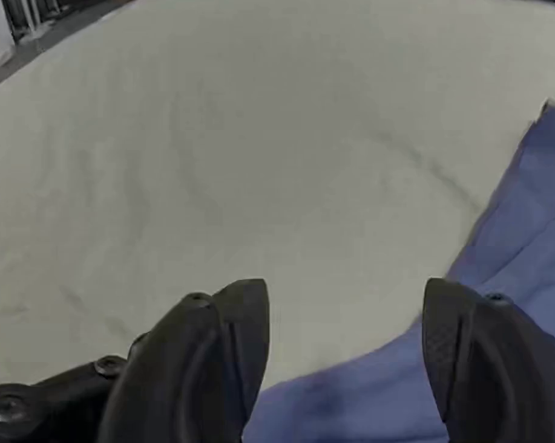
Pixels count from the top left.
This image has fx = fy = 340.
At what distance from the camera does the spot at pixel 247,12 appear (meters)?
0.599
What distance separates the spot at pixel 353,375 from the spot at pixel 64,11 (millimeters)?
4802
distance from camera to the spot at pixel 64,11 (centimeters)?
324.0
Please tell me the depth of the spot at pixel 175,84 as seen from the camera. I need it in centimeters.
42.9
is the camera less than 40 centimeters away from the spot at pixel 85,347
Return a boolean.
True
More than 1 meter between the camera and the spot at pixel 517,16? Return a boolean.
False
